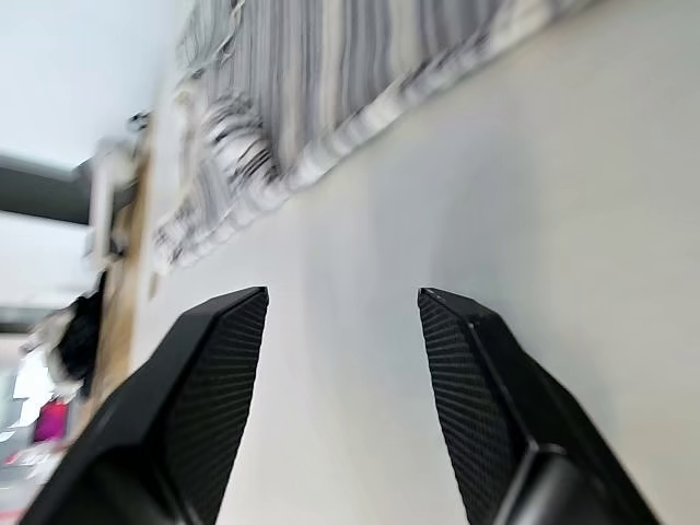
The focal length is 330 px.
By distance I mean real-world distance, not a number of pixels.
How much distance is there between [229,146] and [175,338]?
0.598 feet

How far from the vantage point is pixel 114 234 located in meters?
0.75

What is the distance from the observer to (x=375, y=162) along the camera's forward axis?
0.478 feet

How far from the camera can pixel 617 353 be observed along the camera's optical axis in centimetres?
8.3

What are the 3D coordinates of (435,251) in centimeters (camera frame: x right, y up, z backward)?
(3.0, 1.1, -11.9)

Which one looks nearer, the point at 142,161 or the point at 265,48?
the point at 265,48

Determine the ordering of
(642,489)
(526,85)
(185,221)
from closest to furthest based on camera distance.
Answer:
(642,489), (526,85), (185,221)

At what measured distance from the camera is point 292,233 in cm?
19.3

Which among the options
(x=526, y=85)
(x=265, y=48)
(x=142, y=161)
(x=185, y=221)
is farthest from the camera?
(x=142, y=161)

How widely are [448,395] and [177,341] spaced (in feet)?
0.20

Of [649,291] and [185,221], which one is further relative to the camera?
[185,221]

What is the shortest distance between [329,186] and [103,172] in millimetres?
686

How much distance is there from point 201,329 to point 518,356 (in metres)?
0.06

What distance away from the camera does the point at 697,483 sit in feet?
0.23

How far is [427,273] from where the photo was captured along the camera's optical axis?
0.12m

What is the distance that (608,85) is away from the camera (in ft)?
0.30

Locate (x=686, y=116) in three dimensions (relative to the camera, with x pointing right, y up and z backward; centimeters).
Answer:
(8.2, 4.0, -7.9)

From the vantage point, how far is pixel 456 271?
0.11 m

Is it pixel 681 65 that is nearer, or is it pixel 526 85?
pixel 681 65

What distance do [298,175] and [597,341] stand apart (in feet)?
0.49

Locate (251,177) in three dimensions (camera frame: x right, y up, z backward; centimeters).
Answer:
(-6.2, 6.3, -20.4)

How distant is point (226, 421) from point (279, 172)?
0.510 feet

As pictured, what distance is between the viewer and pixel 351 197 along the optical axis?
0.512 ft
